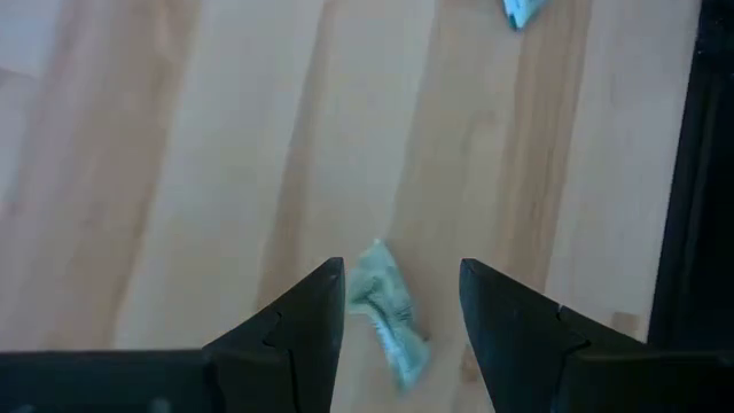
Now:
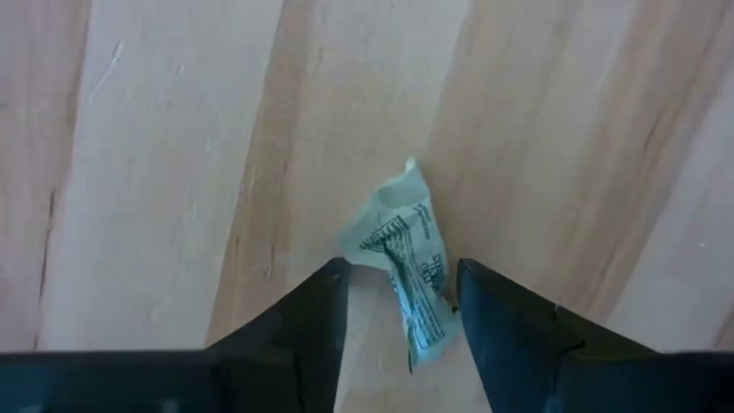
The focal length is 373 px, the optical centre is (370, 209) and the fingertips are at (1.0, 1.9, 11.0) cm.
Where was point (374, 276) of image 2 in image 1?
[362, 323]
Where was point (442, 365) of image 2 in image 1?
[419, 386]
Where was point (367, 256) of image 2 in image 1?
[356, 307]
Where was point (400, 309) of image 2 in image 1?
[383, 346]
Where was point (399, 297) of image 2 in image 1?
[382, 336]
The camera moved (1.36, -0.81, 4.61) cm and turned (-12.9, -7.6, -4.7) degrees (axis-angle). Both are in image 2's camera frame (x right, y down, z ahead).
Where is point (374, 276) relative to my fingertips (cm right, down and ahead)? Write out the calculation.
Same point in image 1: (362, 323)
Lens distortion: small
Corrected for the turn = (362, 323) rotated by (12.9, 7.6, 4.7) degrees = (405, 237)
Parallax in y = 237 - 276 = -39 px
Pixels from centre = 237 - 209 = 28 px
Depth = (focal length * move down - pixels from centre * move ahead) / parallax = (373 * (-0.81) - 28 * 4.61) / (-39) = (-302.13 - 129.08) / (-39) = -431.21 / (-39) = 11.1 cm
Right of the camera = (x - centre x) * depth / focal length = (374 - 370) * 11.1 / 373 = 0.1 cm
Down from the camera = (y - centre y) * depth / focal length = (276 - 209) * 11.1 / 373 = 2.0 cm
Offset = (right, down, depth) - fingertips = (0.1, 2.0, 11.1) - (1.0, 1.9, 11.0) = (-0.9, 0.1, 0.1) cm
If I closed now, would that point be between the fingertips? yes
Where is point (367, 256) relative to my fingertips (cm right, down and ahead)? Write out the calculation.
Same point in image 1: (356, 307)
Lens distortion: small
Corrected for the turn = (356, 307) rotated by (12.9, 7.6, 4.7) degrees = (401, 222)
Parallax in x = 401 - 367 = 34 px
Pixels from centre = 401 - 370 = 31 px
Depth = (focal length * move right - pixels from centre * move ahead) / parallax = (373 * 1.36 - 31 * 4.61) / 34 = (507.28 - 142.91) / 34 = 364.37 / 34 = 10.7 cm
Right of the camera = (x - centre x) * depth / focal length = (367 - 370) * 10.7 / 373 = -0.1 cm
Down from the camera = (y - centre y) * depth / focal length = (256 - 209) * 10.7 / 373 = 1.3 cm
Offset = (right, down, depth) - fingertips = (-0.1, 1.3, 10.7) - (1.0, 1.9, 11.0) = (-1.1, -0.6, -0.3) cm
If I closed now, would that point be between the fingertips? yes
